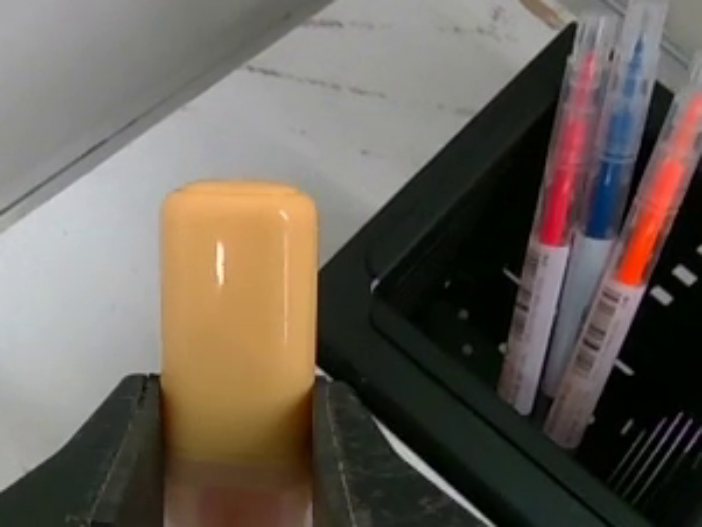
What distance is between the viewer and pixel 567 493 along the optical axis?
6.90 inches

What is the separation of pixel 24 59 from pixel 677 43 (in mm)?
286

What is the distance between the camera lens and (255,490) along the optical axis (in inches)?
5.29

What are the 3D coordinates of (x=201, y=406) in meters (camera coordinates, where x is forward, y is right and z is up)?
(0.132, -0.022, -0.021)

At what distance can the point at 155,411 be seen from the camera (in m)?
0.124

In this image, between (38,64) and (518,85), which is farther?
(38,64)

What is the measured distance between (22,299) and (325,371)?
165 millimetres

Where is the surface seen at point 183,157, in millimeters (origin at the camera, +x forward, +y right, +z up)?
(343, -64, 40)

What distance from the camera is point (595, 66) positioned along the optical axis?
0.207 meters

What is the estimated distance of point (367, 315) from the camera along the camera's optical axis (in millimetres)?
184

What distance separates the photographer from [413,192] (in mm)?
197

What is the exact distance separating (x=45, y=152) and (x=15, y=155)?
1.6cm

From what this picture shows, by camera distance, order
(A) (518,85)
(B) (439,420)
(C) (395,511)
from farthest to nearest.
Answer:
(A) (518,85) > (B) (439,420) > (C) (395,511)

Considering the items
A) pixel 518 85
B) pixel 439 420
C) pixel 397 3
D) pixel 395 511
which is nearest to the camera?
pixel 395 511

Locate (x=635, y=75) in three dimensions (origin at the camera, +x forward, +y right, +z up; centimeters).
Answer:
(20.5, 6.2, 4.1)

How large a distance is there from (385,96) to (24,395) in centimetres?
18.1

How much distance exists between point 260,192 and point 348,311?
0.058 metres

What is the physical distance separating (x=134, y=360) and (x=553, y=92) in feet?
0.545

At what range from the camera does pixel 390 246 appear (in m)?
0.191

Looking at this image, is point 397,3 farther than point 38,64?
Yes

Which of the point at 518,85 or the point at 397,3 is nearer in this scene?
the point at 518,85

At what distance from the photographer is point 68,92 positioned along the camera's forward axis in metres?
0.354

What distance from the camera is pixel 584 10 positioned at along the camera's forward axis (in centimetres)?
41.4
